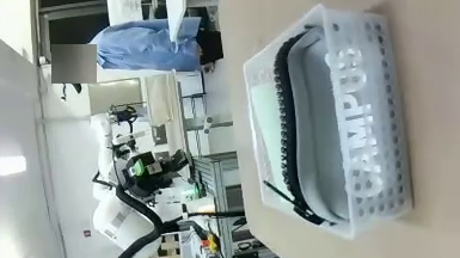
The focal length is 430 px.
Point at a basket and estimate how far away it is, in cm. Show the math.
Position in the image: (370, 134)
Edge pixels: (313, 8), (342, 234)
Size in the image = sqrt((342 - 313)**2 + (234 - 8)**2) = 228 px
Actual size ~ 21.0 cm
Depth = focal length * actual size / size in the image = 430 * 21.0 / 228 = 39.6 cm
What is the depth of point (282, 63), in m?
0.402
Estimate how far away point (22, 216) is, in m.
4.283
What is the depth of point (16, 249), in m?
3.915
